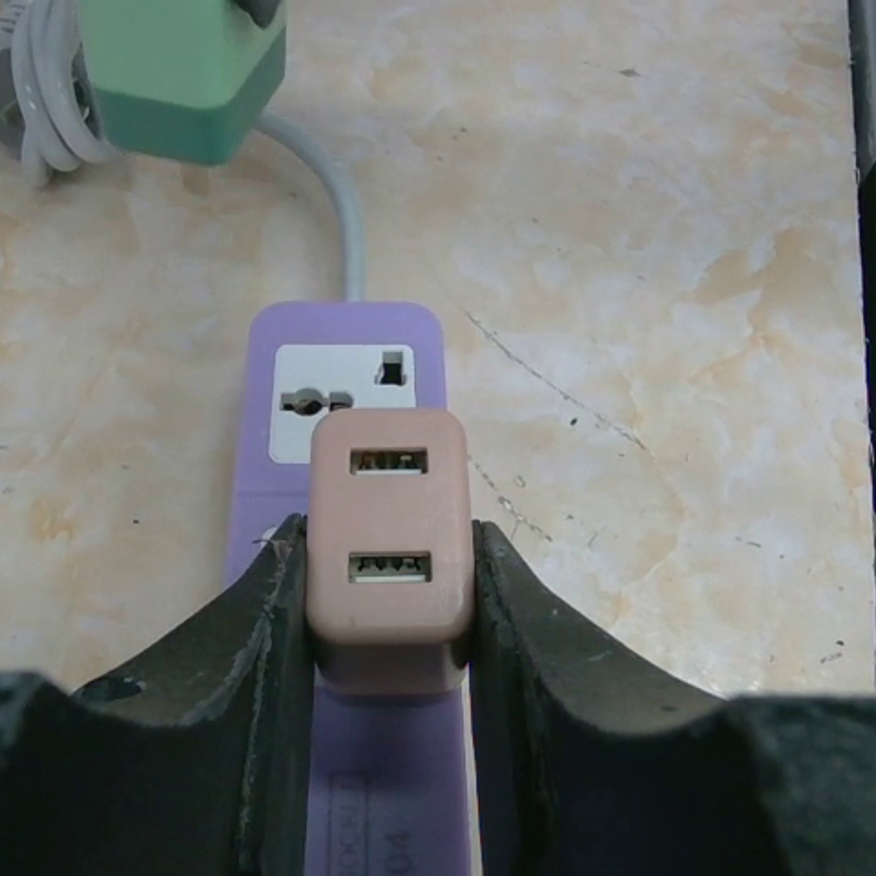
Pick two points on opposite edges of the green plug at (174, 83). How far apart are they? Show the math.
Real span ~ 3.6 cm
Opposite edges: (90, 83), (280, 83)
Apparent span = 280 - 90 = 190 px
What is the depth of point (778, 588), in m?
0.198
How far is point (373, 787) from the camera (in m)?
0.141
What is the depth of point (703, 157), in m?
0.281
